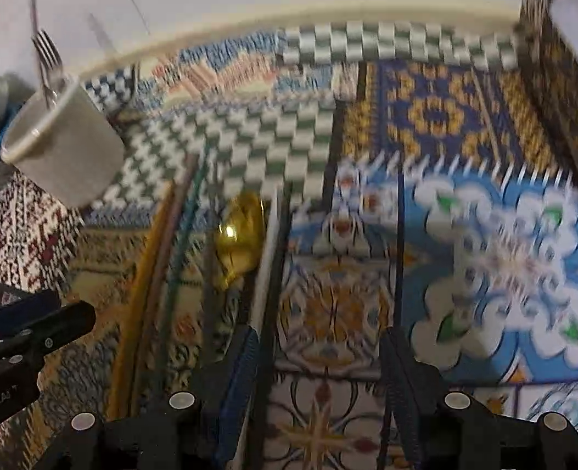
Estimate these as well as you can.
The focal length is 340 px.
Query: In this picture, how far from the camera is the surface at [139, 364]?
(1) 18 centimeters
(2) 8 centimeters
Result: 1
Query: ok so the surface at [434, 222] and the surface at [418, 460], which one is further away from the camera in this shot
(1) the surface at [418, 460]
(2) the surface at [434, 222]
Result: 2
Query: Depth to the surface at [83, 417], please.
(1) 7 centimeters
(2) 12 centimeters
(3) 4 centimeters
(4) 2 centimeters
Result: 1
Query: what is distance of the surface at [177, 292] to the camera
(1) 20 centimeters
(2) 13 centimeters
Result: 1
Query: Next, the distance between the surface at [225, 62] and the surface at [83, 417].
(1) 31 centimeters
(2) 56 centimeters
(3) 18 centimeters
(4) 98 centimeters
Result: 1
Query: What distance separates the surface at [225, 62] from the camera?
(1) 51 centimeters
(2) 30 centimeters
Result: 2
